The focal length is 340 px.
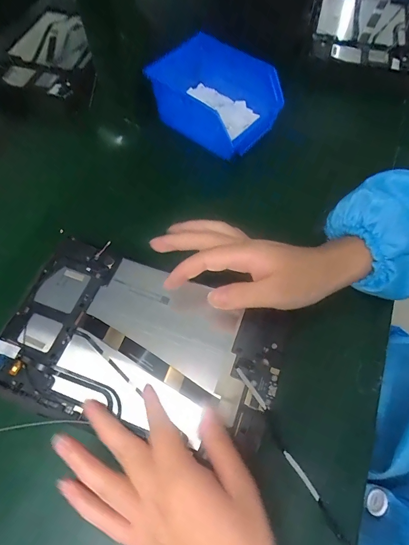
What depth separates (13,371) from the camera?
0.28 metres

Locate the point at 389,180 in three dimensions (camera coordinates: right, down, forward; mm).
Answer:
(167, -84, 304)

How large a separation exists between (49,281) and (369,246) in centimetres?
29.4

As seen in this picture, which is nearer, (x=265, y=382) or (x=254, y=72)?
(x=265, y=382)

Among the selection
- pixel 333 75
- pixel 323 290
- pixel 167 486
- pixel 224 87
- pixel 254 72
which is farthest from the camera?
pixel 333 75

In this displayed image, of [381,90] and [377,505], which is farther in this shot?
[381,90]

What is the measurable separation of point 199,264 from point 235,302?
0.143 feet

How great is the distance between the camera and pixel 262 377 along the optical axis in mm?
282

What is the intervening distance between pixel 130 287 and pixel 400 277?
0.801 ft

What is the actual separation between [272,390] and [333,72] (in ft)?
1.55

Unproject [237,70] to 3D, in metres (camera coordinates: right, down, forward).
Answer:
(0.042, -0.255, 0.425)

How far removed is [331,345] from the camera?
0.32 metres

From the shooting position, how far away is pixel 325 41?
49.3 cm

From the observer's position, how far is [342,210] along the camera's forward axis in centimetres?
31.5

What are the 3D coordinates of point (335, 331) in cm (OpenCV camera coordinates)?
(12.6, 5.6, 32.1)

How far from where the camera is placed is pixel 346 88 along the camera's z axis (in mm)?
514

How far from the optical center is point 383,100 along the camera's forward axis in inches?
20.10

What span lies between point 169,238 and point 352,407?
0.735 feet

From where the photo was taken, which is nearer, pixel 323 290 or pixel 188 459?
pixel 188 459

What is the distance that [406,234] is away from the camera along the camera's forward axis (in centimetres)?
28.8

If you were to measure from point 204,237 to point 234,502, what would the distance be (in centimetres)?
19.8

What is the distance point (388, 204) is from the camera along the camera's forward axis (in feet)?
0.97

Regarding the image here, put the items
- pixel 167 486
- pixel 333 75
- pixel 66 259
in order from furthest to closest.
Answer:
1. pixel 333 75
2. pixel 66 259
3. pixel 167 486
